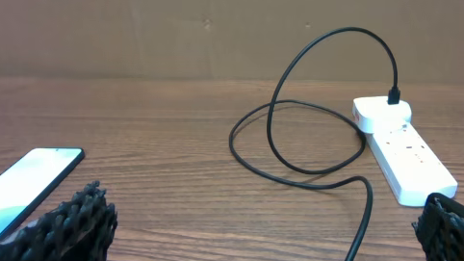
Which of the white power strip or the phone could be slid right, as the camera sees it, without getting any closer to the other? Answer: the white power strip
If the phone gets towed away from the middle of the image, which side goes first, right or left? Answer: left
